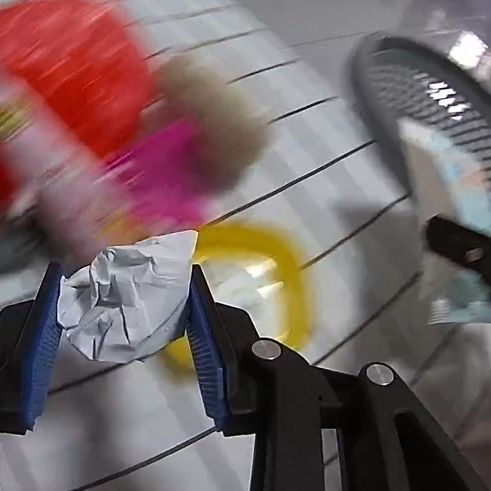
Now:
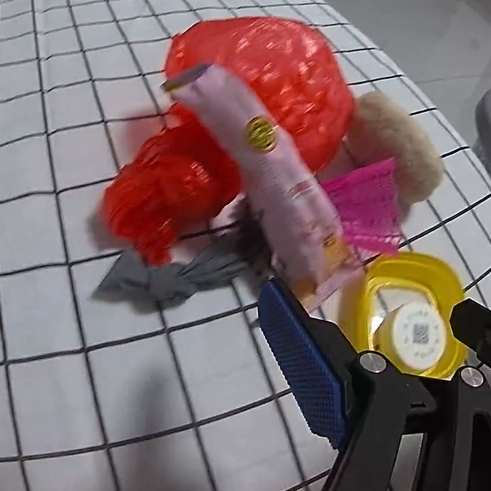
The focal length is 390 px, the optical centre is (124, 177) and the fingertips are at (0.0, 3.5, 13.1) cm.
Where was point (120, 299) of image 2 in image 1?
out of view
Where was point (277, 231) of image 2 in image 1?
[47, 216]
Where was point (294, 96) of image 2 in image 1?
[68, 74]
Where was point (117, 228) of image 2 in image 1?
out of view
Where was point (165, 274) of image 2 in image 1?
out of view
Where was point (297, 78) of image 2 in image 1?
[69, 55]
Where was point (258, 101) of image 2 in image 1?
[20, 85]
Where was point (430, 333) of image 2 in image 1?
[265, 308]
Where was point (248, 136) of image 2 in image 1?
out of view
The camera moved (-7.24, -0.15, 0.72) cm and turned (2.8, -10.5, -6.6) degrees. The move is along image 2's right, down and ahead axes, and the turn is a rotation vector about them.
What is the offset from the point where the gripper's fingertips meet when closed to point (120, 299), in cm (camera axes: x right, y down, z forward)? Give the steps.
Same point in image 1: out of view, so can't triangulate
Depth ~ 18.2 cm
Right of the camera ~ -0.2 cm
Down from the camera ~ 5.9 cm
From the fingertips = (right, down, depth) - fingertips = (-0.2, 5.9, 18.2) - (0.0, 3.5, 13.1) = (-0.2, 2.4, 5.1) cm
Between the fingers? no
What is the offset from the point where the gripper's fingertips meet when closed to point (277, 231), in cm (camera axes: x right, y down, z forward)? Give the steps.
Same point in image 1: (47, 216)
Lens distortion: noticeable, but triangulation still works here
With the camera's turn undone = (47, 216) rotated by (-2.8, 10.5, 6.6) degrees = (114, 229)
Disparity in x = 114 - 277 = -163 px
Pixels from centre = 114 - 124 = -10 px
Depth = (focal length * move right - pixels from centre * move ahead) / disparity = (390 * (-7.24) - (-10) * 0.72) / (-163) = (-2823.6 - (-7.2)) / (-163) = -2816.4 / (-163) = 17.3 cm
Right of the camera ~ 7.2 cm
Down from the camera ~ 2.6 cm
From the fingertips = (right, down, depth) - fingertips = (7.2, 2.6, 17.3) - (0.0, 3.5, 13.1) = (7.2, -0.9, 4.2) cm
Between the fingers? no
